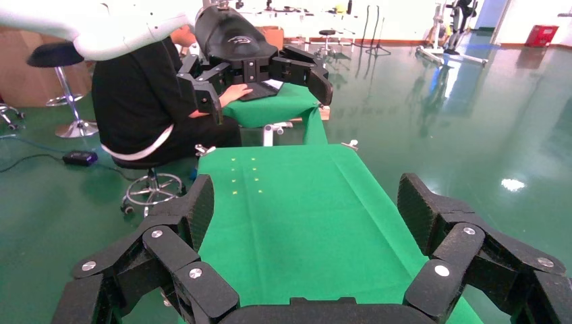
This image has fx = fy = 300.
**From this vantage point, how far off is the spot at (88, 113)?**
about 2.375 m

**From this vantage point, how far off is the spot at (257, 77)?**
about 0.308 m

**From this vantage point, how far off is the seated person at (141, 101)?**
about 1.114 m

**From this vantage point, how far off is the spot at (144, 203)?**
about 1.419 m

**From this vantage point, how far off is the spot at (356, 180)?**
about 0.905 m

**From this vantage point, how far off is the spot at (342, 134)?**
about 2.352 m

